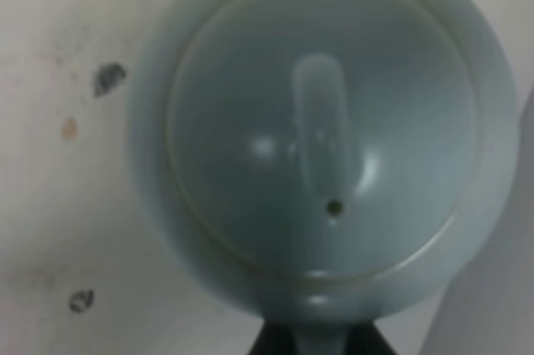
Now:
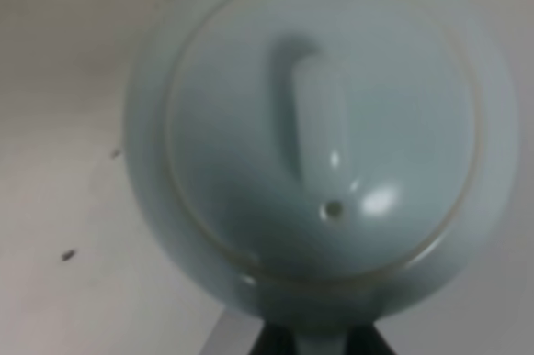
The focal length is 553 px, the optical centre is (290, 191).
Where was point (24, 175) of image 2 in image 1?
[140, 300]
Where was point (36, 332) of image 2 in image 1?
out of view
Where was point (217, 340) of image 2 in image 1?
out of view
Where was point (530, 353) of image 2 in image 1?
out of view
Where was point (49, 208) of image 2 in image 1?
[168, 337]
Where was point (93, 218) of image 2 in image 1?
[217, 348]
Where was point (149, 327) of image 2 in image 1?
out of view
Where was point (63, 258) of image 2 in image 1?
out of view
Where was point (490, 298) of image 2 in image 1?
out of view
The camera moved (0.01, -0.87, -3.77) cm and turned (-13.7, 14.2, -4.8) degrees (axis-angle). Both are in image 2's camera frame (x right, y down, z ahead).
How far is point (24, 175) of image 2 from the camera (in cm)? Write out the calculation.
In image 1: (140, 300)
Lens distortion: small
With the camera's turn undone = (140, 300) rotated by (13.7, -14.2, 4.8) degrees = (-22, 150)
Disparity in x = -22 - 24 = -46 px
Pixels from centre = -22 - 290 = -312 px
Depth = (focal length * move right - pixels from centre * move ahead) / disparity = (553 * 0.01 - (-312) * (-3.77)) / (-46) = (5.53 - 1176.24) / (-46) = -1170.71 / (-46) = 25.5 cm
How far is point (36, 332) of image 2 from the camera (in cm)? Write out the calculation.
In image 1: out of view, so can't triangulate
Estimated depth: about 33.4 cm
